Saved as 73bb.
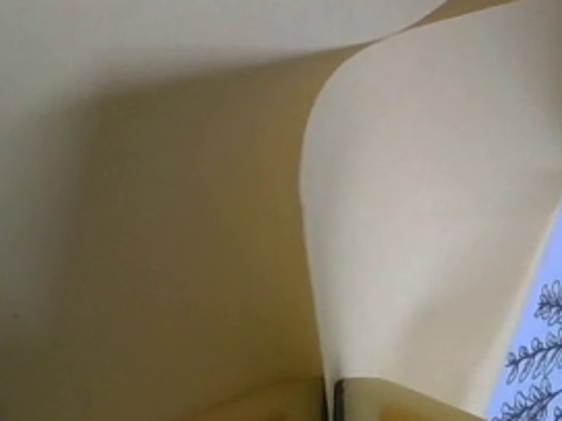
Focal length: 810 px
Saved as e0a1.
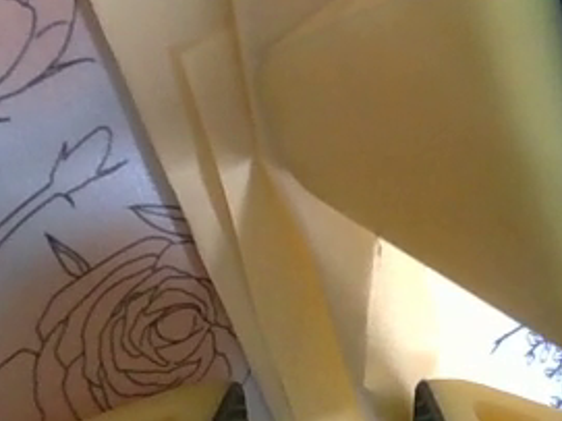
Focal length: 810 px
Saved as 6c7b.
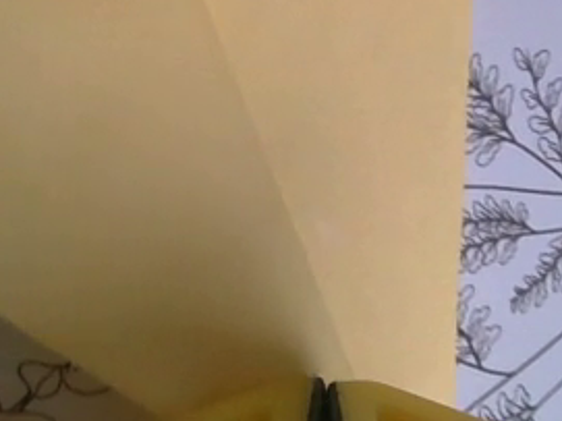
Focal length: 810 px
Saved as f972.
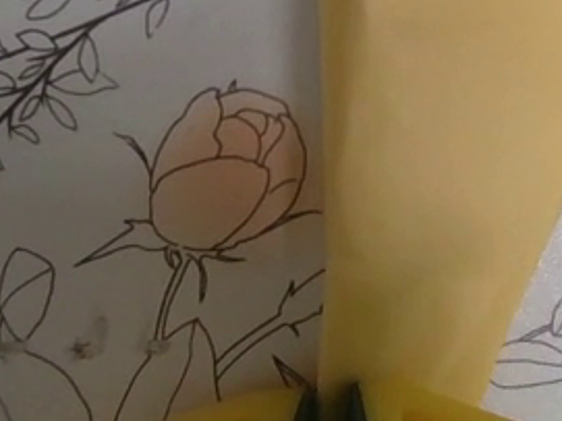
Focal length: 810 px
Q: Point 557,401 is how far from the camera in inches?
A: The camera is 3.9 inches from point 557,401.
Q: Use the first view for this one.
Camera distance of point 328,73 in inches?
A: Approximately 3.3 inches.
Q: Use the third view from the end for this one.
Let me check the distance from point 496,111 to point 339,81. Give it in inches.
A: 0.7 inches
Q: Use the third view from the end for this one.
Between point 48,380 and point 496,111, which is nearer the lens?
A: Pretty sure it's point 496,111.
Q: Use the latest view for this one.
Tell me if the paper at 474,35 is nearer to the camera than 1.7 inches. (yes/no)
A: No
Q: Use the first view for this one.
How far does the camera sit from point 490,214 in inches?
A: Around 4.2 inches.
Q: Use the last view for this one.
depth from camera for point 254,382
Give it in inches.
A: Roughly 3.7 inches from the viewpoint.
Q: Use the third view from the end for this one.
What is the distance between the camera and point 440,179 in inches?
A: Around 2.5 inches.
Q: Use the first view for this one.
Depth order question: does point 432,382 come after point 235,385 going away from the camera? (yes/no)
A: Yes
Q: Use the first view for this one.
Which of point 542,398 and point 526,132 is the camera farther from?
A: My answer is point 542,398.
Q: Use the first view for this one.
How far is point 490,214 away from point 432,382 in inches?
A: Roughly 0.9 inches in a straight line.
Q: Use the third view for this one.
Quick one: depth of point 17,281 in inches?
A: The camera is 3.3 inches from point 17,281.
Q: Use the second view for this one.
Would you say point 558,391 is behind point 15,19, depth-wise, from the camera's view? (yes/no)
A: Yes
